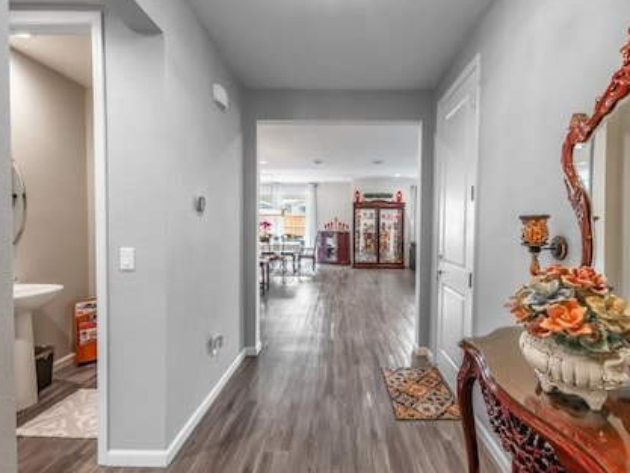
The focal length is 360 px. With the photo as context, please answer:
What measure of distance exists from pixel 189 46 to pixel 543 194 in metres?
2.18

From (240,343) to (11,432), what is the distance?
254 centimetres

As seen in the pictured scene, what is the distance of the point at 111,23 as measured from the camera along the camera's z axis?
1997mm

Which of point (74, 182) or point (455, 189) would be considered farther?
point (74, 182)

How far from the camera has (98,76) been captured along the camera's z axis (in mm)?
2002

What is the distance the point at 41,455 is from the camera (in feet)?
7.22

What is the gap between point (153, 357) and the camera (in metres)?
2.04

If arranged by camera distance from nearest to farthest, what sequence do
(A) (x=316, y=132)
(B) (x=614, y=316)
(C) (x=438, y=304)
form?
(B) (x=614, y=316) → (C) (x=438, y=304) → (A) (x=316, y=132)

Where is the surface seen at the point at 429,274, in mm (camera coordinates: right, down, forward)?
(1167, 373, 3552)

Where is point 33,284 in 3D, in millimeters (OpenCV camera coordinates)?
(-2198, 377, 3067)

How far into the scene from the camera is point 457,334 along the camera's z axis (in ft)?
8.72

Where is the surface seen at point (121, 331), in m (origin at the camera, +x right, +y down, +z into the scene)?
(-1.02, 0.51, 2.05)

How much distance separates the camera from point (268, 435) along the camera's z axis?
7.59ft

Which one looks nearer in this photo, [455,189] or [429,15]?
[429,15]

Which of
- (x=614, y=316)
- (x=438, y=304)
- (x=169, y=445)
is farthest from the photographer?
(x=438, y=304)

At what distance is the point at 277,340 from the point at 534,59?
3.54m

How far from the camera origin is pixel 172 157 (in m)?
2.09

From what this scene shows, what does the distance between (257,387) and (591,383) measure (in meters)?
2.54

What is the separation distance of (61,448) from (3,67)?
2.19 meters

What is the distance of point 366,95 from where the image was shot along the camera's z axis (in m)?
3.54

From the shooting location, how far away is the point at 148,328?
203cm

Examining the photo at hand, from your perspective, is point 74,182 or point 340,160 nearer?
point 74,182

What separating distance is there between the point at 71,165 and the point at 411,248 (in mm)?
8082
